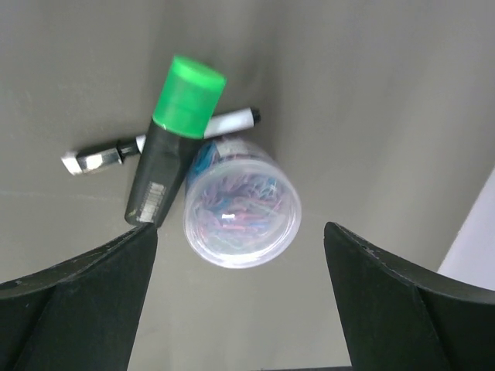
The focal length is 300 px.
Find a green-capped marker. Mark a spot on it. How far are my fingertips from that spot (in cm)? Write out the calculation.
Where the fingertips would meet: at (239, 229), depth ≈ 14.9 cm
Green-capped marker: at (193, 88), depth ≈ 13.8 cm
Forward = object depth - fingertip depth = 13.8 - 14.9 = -1.1 cm
Right of the fingertips ≈ -2.1 cm
Down from the fingertips ≈ -6.6 cm
Distance = √(forward² + right² + down²) = √((-1.1)² + (-2.1)² + (-6.6)²) = 7.0 cm
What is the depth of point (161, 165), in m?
0.160
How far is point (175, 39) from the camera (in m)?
0.156
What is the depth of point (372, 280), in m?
0.095
